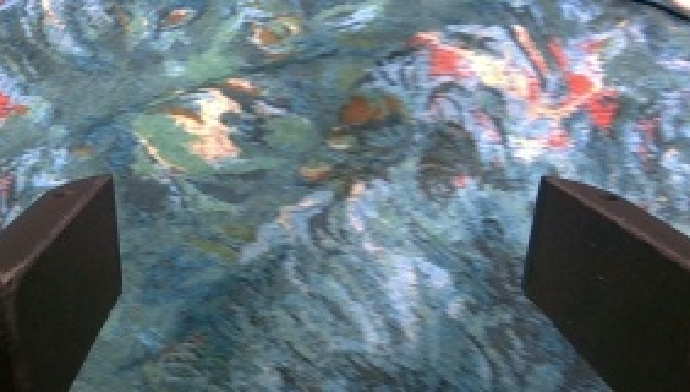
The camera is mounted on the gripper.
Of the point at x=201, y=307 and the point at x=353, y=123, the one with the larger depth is the point at x=353, y=123.
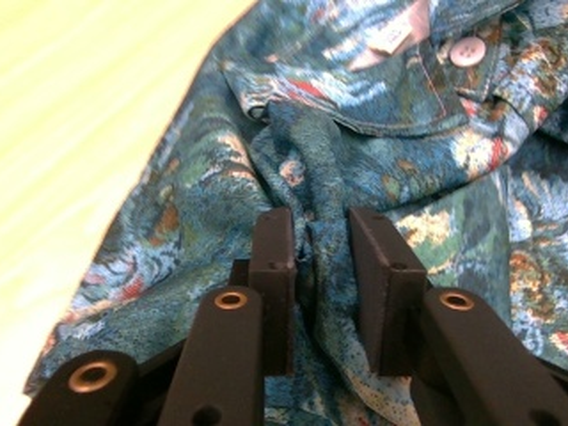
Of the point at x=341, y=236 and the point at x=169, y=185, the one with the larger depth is the point at x=169, y=185.
